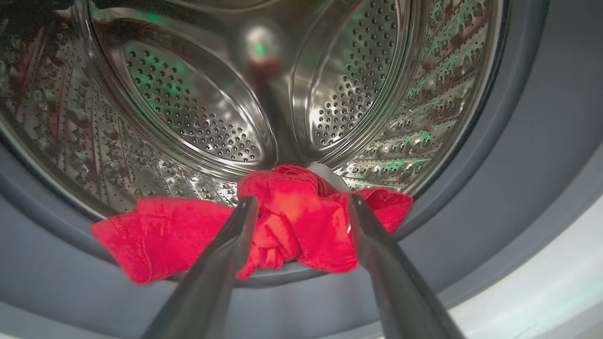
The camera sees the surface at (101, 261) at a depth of 17.3 cm.
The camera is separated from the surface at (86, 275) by 16.2 cm.
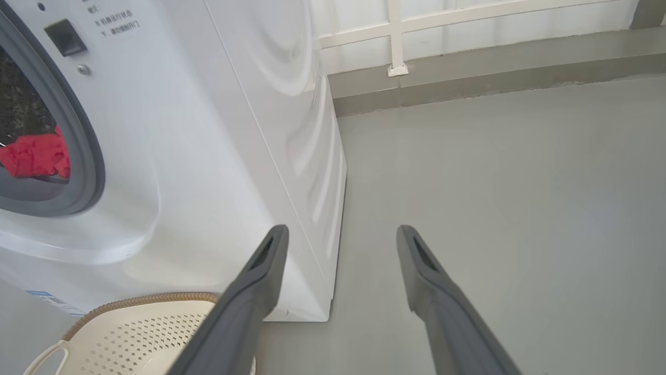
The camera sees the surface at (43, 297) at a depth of 52.7 cm.
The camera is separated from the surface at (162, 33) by 18.0 cm.
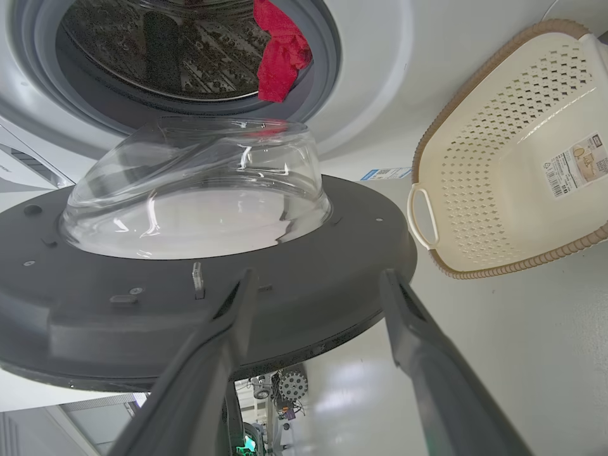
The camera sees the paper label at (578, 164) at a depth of 41.7 cm.
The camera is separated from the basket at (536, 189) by 47.9 cm.
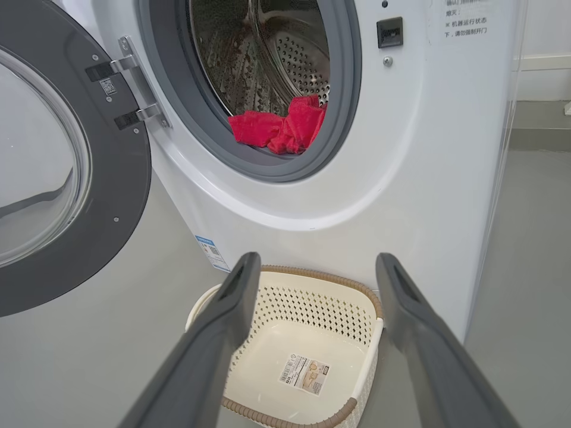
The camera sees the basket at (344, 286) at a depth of 48.4 cm.
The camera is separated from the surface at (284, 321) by 61.5 cm.
